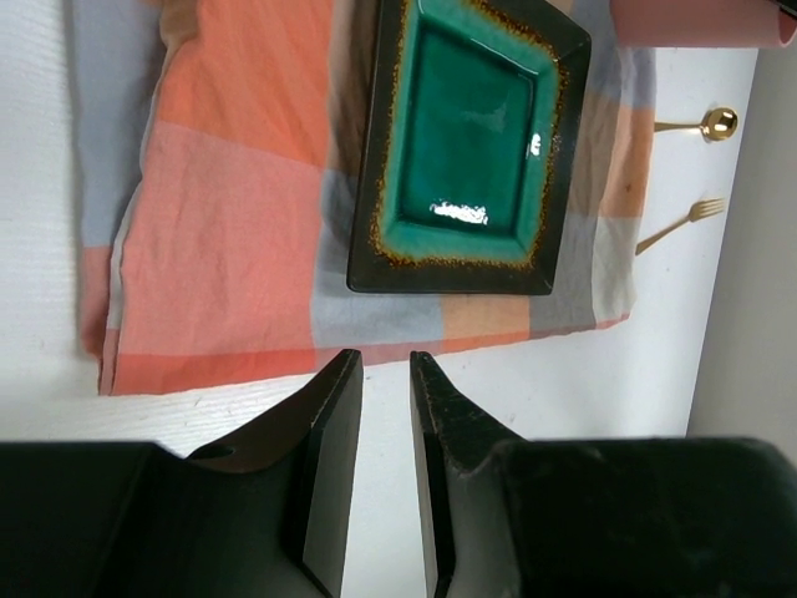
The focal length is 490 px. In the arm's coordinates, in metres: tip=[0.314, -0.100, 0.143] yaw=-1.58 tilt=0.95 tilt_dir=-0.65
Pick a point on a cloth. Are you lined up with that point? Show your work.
Cloth: at (231, 293)
Going straight down, the gripper lands at: (230, 305)
Gap right in the image: about 0.001 m
Gap up in the image: about 0.006 m
Image right, in the arm's axes = (cos(yaw), sin(yaw)) = (cos(-1.58), sin(-1.58)) = (-0.009, -1.000)
Image up, in the arm's axes = (-sin(yaw), cos(yaw)) = (1.000, -0.009)
Move = gap right * image right + gap up * image up = 0.001 * (-0.009, -1.000) + 0.006 * (1.000, -0.009) = (0.006, -0.001) m
New position = tip + move = (0.314, -0.100) + (0.006, -0.001) = (0.320, -0.101) m
Length of the move = sqrt(0.006^2 + (-0.001)^2) = 0.006 m
Lined up (within 0.02 m)? 0.006 < 0.02, so yes
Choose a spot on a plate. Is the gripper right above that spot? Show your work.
Plate: at (480, 80)
Going straight down, the gripper lands at: (230, 305)
Gap right in the image: about 0.177 m
Gap up in the image: about 0.134 m
Image right, in the arm's axes = (cos(yaw), sin(yaw)) = (cos(-1.58), sin(-1.58)) = (-0.009, -1.000)
Image up, in the arm's axes = (-sin(yaw), cos(yaw)) = (1.000, -0.009)
Move = gap right * image right + gap up * image up = 0.177 * (-0.009, -1.000) + 0.134 * (1.000, -0.009) = (0.132, -0.178) m
New position = tip + move = (0.314, -0.100) + (0.132, -0.178) = (0.446, -0.278) m
Length of the move = sqrt(0.132^2 + (-0.178)^2) = 0.222 m
Lined up (within 0.02 m)? 0.222 >= 0.02, so no
